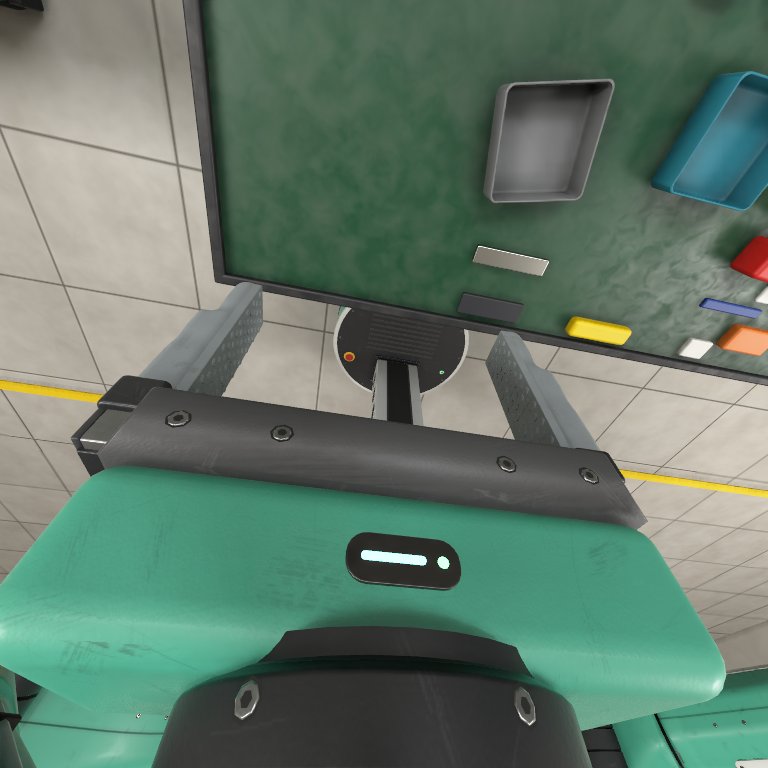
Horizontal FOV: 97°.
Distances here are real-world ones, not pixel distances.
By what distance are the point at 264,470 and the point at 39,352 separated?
251.5 centimetres

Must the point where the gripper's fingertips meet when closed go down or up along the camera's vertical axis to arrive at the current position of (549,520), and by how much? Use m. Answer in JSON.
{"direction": "down", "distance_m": 0.055}

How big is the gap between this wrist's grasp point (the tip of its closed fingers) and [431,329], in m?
1.258

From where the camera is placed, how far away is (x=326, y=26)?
0.413m

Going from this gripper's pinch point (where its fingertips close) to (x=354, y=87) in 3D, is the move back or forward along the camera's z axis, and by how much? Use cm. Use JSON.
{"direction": "forward", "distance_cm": 28.5}

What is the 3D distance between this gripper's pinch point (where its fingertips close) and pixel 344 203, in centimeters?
45.5

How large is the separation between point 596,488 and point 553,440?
34 mm

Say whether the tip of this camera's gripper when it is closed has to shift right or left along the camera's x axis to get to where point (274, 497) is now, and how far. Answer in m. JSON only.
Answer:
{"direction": "left", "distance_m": 0.018}

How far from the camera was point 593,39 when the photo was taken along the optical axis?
1.371 feet

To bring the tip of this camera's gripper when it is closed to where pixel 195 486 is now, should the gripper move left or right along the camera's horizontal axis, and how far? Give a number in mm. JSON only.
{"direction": "left", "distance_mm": 32}

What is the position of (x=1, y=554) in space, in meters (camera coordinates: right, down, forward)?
(-3.710, 1.654, 3.301)

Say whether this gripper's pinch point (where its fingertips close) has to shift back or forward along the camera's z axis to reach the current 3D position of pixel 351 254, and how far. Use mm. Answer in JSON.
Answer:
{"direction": "forward", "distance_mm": 421}

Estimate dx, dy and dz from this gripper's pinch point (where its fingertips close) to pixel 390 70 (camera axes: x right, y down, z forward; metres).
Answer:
(0.009, -0.375, 0.274)

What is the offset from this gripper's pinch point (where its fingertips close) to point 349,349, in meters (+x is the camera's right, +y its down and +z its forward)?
(-0.147, -0.120, 1.293)

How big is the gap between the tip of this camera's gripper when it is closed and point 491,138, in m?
0.464

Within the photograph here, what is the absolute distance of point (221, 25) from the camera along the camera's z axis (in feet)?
1.354

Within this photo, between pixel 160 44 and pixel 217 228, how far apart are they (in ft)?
3.479

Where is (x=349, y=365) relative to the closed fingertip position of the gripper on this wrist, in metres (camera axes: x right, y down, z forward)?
(-0.152, -0.055, 1.345)

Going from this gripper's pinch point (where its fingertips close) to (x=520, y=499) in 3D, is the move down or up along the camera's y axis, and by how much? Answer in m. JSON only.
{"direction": "down", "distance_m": 0.051}

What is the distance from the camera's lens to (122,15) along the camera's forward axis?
3.372ft
